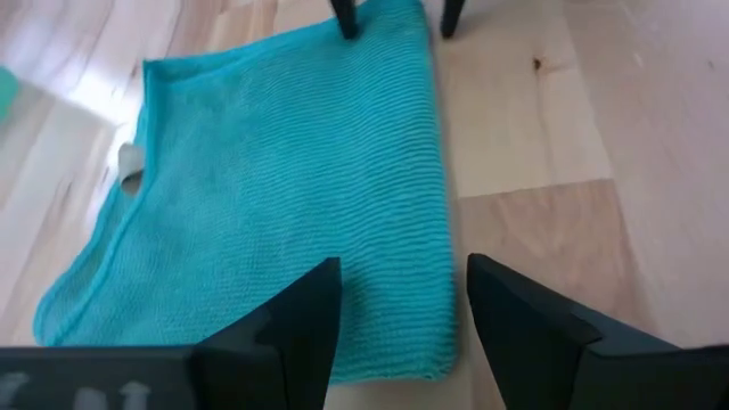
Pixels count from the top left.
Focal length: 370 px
Prompt: Is it more than 5 in from the camera to the surface at <313, 281>? Yes or no?
Response: No.

Prompt: Is it more than 2 in from the camera to the surface at <304, 122>? Yes or no?
Response: Yes.

Prompt: Is it more than 5 in from the camera to the surface at <23, 255>? Yes or no?
Response: Yes.

Prompt: Is it more than 5 in from the camera to the surface at <183, 164>? Yes or no?
Response: Yes.

